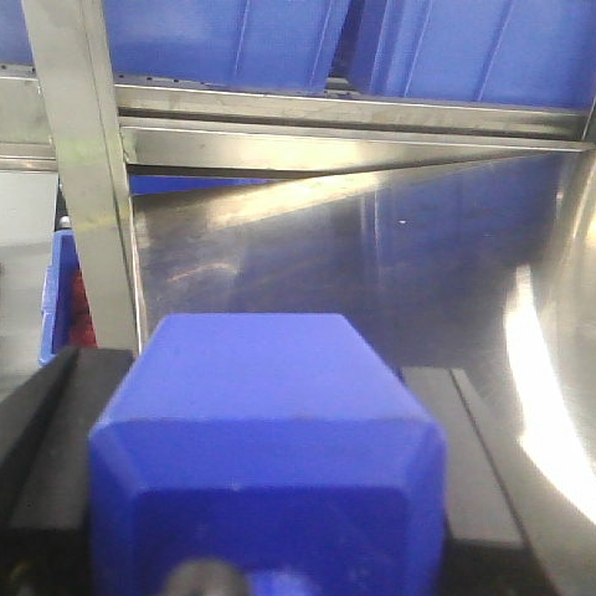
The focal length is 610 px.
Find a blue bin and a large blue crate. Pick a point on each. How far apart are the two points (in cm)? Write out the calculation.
Blue bin: at (260, 443), depth ≈ 7.2 cm
Large blue crate: at (243, 44), depth ≈ 68.9 cm
Difference in the image plane ≈ 27.3 cm
Depth difference = 68.9 − 7.2 = 61.7 cm
Straight-line distance = √(difference in the image plane² + depth difference²) = √(27.3² + 61.7²) = 67.5 cm
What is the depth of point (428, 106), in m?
0.71
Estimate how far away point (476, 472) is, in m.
0.09
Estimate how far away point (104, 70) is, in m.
0.56
